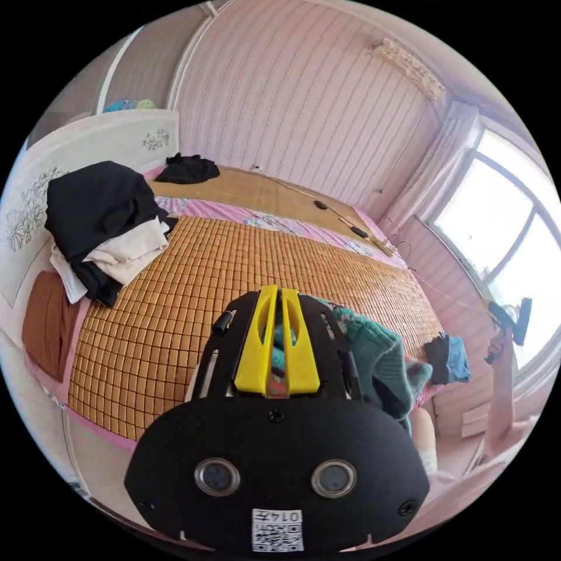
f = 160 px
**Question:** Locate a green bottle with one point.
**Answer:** not in view

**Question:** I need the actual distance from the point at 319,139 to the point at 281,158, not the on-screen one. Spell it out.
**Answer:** forty centimetres

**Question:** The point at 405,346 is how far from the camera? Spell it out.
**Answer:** sixty centimetres

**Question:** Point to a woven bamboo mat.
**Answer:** 234,274

